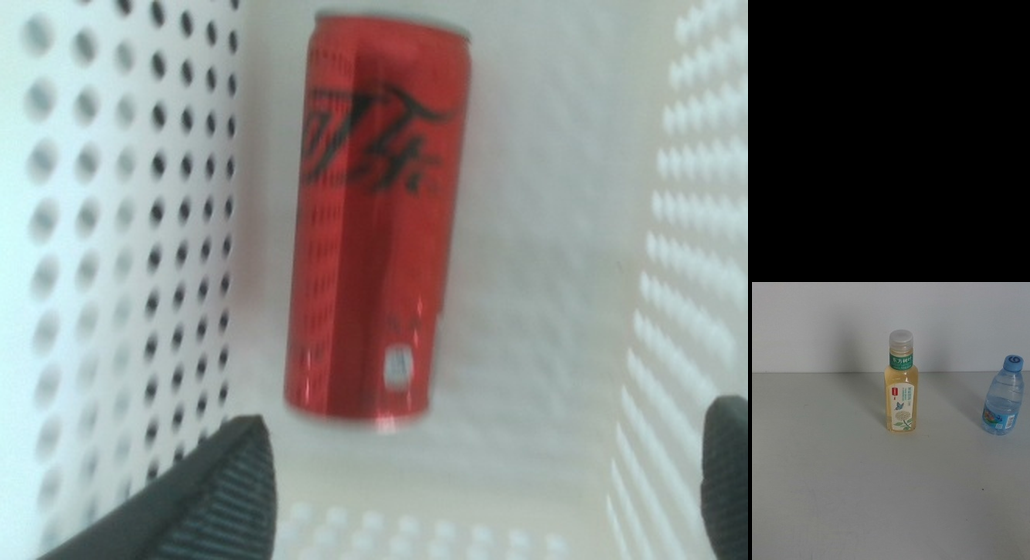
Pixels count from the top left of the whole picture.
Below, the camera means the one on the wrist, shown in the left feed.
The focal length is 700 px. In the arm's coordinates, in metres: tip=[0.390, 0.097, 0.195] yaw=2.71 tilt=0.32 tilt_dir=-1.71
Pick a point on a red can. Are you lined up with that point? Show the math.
Red can: pixel (366, 219)
Where the gripper would land: (526, 327)
Offset right in the image ≈ -0.045 m
Offset up in the image ≈ 0.042 m
Image right, in the arm's axes = (cos(yaw), sin(yaw)) = (cos(2.71), sin(2.71)) = (-0.908, 0.418)
Image up, in the arm's axes = (-sin(yaw), cos(yaw)) = (-0.418, -0.908)
Move = offset right × image right + offset up × image up = -0.045 × (-0.908, 0.418) + 0.042 × (-0.418, -0.908) = (0.023, -0.057) m
New position = tip + move = (0.390, 0.097) + (0.023, -0.057) = (0.413, 0.040) m
Length of the move = √(0.023² + (-0.057)²) = 0.061 m
Lined up (within 0.02 m)? 0.061 ≥ 0.02, so no
